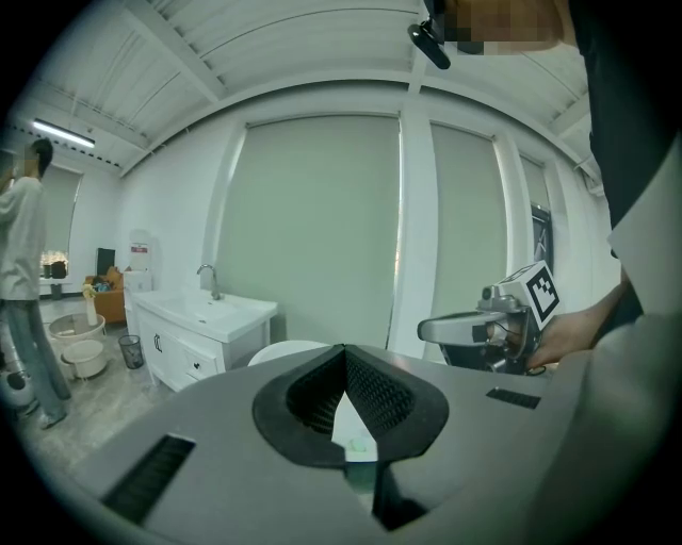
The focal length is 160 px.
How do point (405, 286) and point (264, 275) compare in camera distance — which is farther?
point (264, 275)

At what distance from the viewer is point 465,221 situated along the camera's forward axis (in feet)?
3.664

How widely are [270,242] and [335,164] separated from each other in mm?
855

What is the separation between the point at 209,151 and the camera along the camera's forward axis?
1182 mm

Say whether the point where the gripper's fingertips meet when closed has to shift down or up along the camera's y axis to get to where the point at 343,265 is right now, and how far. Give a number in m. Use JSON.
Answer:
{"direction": "up", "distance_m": 0.072}

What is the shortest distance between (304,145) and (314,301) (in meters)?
1.408

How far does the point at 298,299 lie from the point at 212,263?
0.923 m

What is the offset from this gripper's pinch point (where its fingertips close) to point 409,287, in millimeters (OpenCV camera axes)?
(436, 78, 902)

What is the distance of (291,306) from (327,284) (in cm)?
34.3

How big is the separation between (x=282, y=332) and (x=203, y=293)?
76.1cm

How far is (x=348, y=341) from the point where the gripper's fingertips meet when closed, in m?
1.198

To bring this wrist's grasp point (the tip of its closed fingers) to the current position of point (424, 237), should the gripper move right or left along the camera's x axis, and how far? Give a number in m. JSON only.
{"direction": "right", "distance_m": 0.546}

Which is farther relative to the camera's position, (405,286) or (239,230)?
(239,230)

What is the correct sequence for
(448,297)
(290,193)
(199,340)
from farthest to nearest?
(290,193) → (448,297) → (199,340)

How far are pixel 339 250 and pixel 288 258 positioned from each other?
1.353ft

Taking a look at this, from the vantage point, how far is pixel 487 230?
3.598 feet

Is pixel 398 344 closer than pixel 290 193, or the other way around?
pixel 398 344

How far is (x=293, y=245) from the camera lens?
123.9 centimetres

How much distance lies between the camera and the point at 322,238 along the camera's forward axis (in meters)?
1.220

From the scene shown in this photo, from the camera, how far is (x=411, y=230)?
101.6 cm

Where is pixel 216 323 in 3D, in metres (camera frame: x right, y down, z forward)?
(-0.633, 0.279, 0.669)

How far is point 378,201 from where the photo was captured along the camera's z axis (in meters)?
1.190

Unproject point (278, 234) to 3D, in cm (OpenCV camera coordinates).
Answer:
(-52.1, -27.4, 125.3)

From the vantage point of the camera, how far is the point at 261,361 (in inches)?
24.79

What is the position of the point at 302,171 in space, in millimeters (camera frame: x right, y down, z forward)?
(-348, -834, 1250)

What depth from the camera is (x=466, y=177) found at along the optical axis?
1115 mm

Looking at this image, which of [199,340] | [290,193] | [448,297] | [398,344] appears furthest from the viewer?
[290,193]
